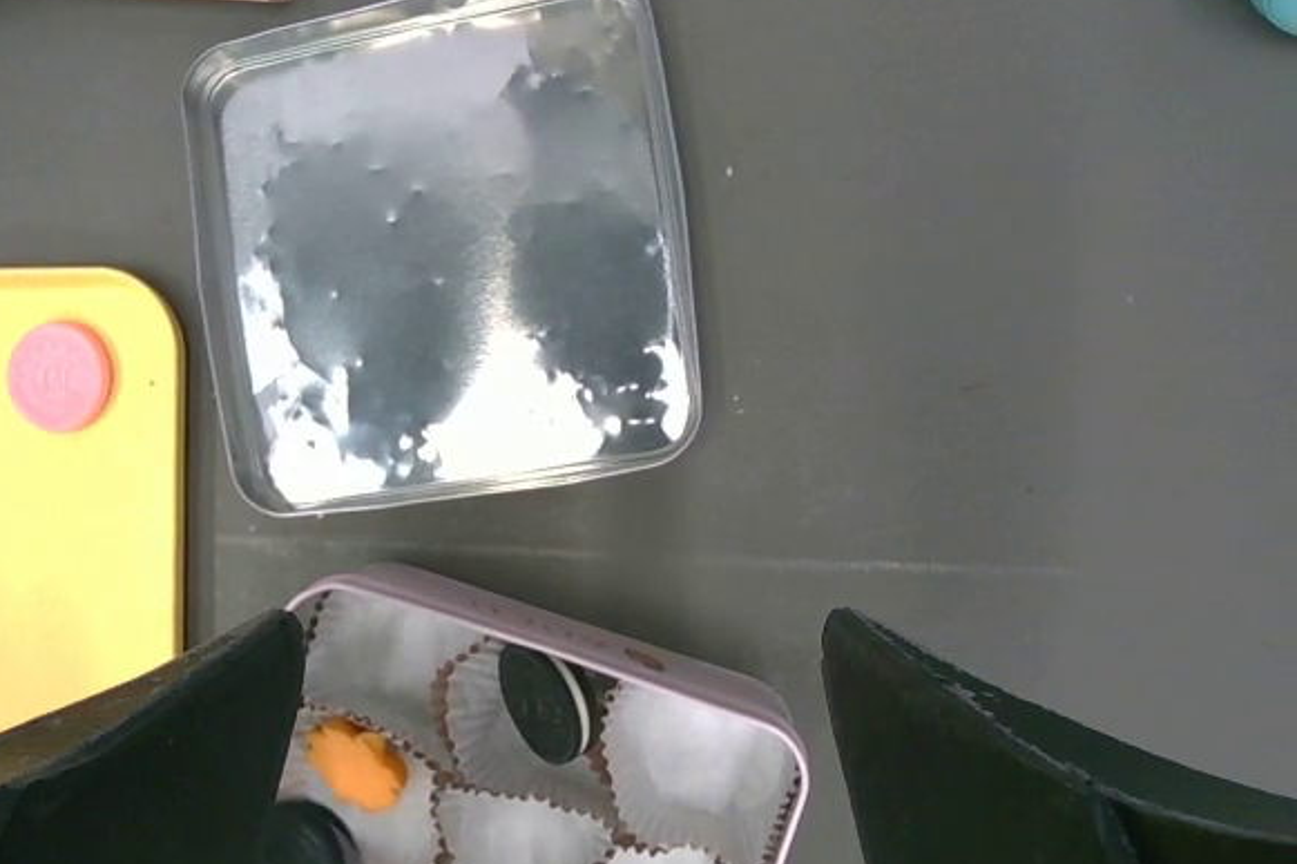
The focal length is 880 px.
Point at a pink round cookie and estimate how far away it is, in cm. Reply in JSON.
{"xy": [59, 369], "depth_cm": 35.4}
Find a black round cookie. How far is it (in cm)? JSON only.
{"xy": [550, 702], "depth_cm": 30.5}
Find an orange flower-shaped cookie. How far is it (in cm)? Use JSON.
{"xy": [351, 757], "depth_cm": 32.1}
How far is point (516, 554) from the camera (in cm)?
33.9
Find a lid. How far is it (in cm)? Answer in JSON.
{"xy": [445, 277], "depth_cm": 33.8}
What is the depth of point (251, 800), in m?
0.12
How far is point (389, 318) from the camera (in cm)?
34.2
